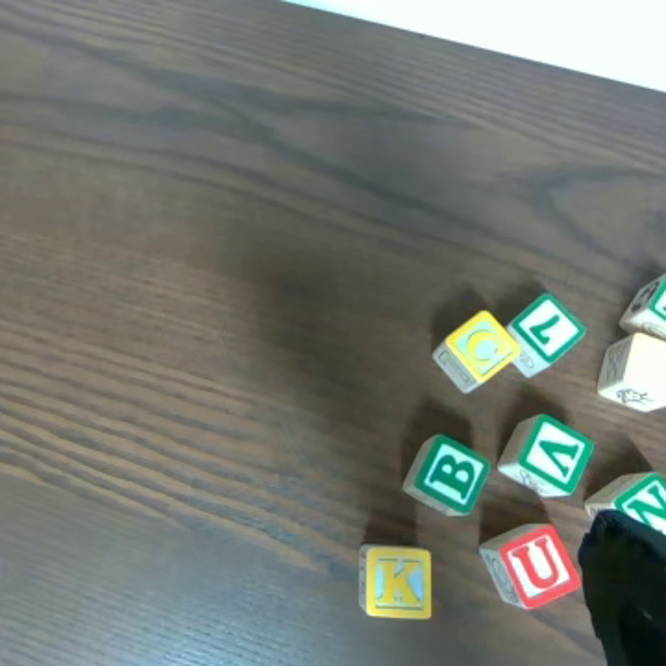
**Question:** Needed: the hand-frame displacement taking the fingertips to the cube located at x=535, y=576. Measure in cm. Use a full sentence.
**Answer:** The three-part move needed to put the fingertips on the cube located at x=535, y=576 is 11.7 centimeters right, 15.1 centimeters down and 13.0 centimeters forward.

**Question:** how far is the block located at x=646, y=363 away from the gripper tips
Measure in cm. Use a full sentence.
**Answer:** The Euclidean distance from the gripper fingertips to the block located at x=646, y=363 is 28.4 centimeters.

